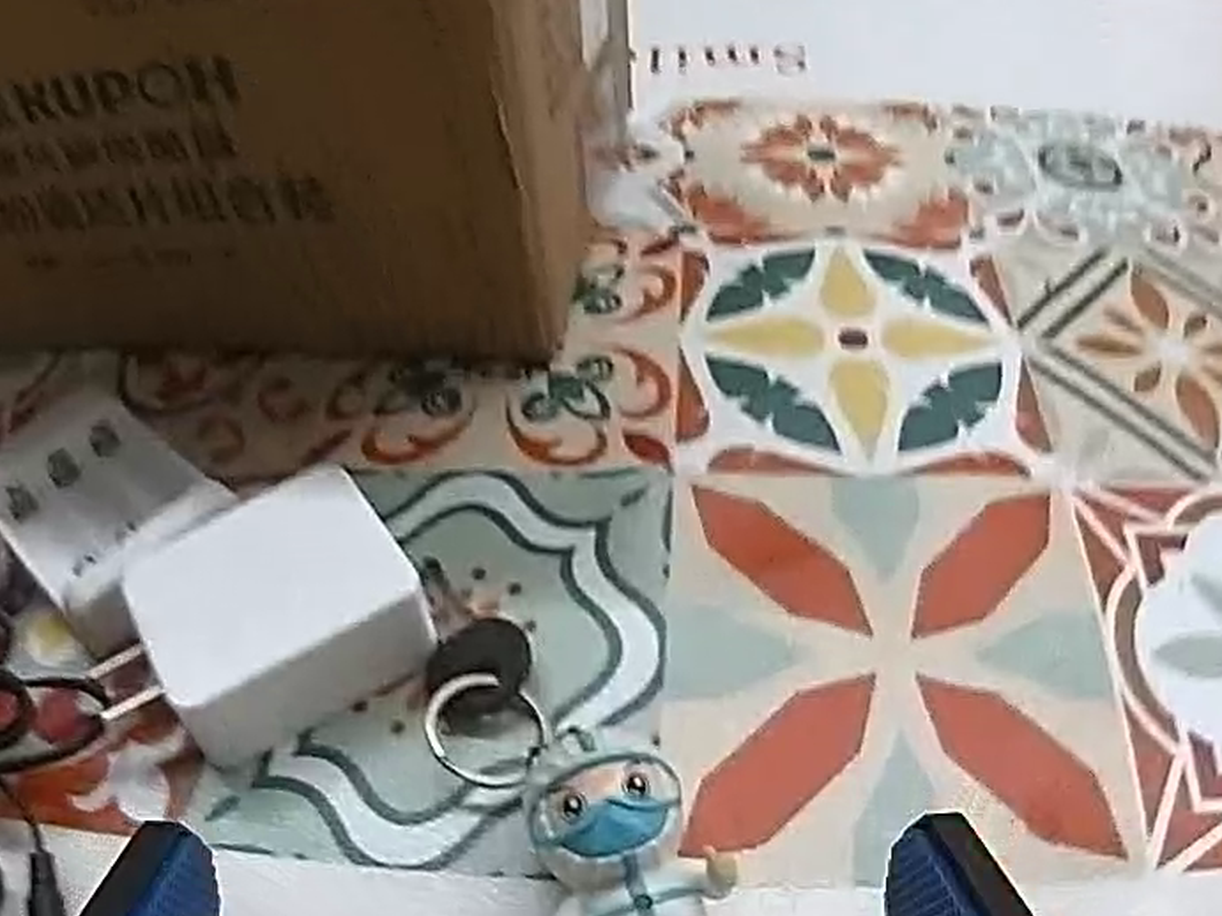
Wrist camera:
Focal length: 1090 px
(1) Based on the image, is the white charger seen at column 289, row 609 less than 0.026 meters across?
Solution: No
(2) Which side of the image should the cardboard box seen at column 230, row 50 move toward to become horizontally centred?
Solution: Right
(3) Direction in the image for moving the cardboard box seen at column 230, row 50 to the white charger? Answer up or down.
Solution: Down
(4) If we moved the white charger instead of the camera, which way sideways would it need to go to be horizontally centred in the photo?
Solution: Right
